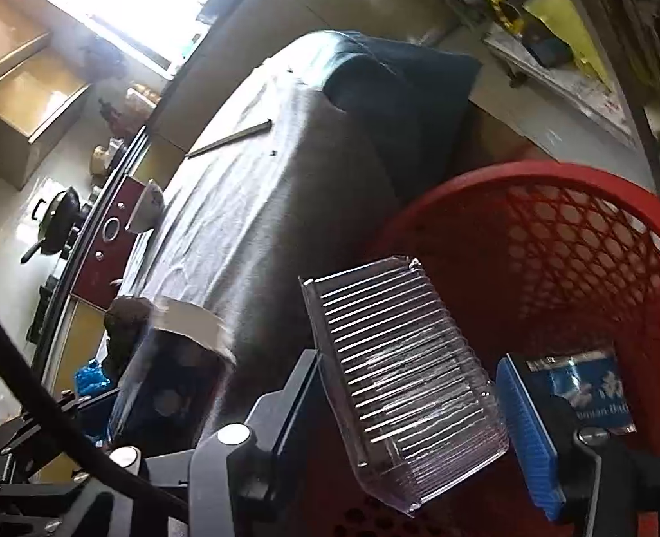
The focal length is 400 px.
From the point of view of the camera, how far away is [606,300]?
0.625 feet

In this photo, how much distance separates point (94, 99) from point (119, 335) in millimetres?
2243

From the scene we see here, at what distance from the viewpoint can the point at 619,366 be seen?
18.4 centimetres

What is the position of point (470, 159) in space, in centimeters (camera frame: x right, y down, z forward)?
(14.9, -11.8, 39.8)

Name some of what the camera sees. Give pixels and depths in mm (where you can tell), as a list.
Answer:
- clear ribbed plastic tray (401, 380)
- blue packet (585, 393): 189 mm

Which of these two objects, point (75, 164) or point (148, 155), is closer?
point (148, 155)

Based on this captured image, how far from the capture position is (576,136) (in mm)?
748

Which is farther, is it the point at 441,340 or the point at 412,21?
the point at 412,21

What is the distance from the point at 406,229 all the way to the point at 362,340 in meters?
0.135

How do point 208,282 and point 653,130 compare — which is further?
point 653,130

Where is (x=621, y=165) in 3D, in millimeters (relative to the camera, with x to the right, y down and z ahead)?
(582, -210, 626)

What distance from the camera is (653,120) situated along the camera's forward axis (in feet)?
1.331

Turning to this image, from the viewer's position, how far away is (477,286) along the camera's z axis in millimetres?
248

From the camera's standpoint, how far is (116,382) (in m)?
0.405

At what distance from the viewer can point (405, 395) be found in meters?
0.105

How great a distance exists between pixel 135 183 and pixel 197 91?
0.491 metres

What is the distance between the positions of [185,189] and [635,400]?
2.192ft

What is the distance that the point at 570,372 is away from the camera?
20.0cm
